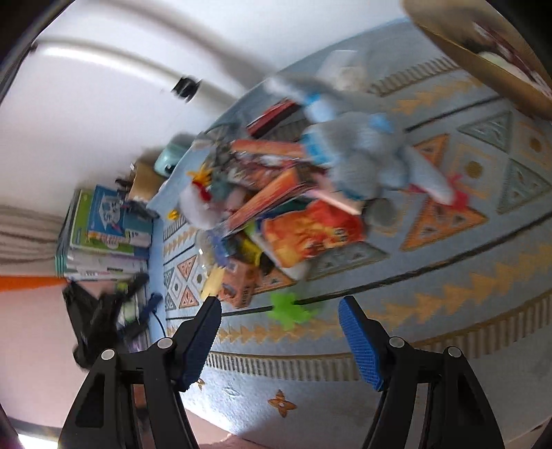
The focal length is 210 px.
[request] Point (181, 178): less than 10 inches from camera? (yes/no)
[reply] No
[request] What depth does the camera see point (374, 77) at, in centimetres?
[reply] Approximately 18.9 centimetres
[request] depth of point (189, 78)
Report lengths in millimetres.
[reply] Approximately 220 millimetres
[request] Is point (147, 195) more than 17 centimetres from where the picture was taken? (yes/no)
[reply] Yes
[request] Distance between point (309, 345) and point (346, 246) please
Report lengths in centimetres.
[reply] Approximately 10.7 centimetres
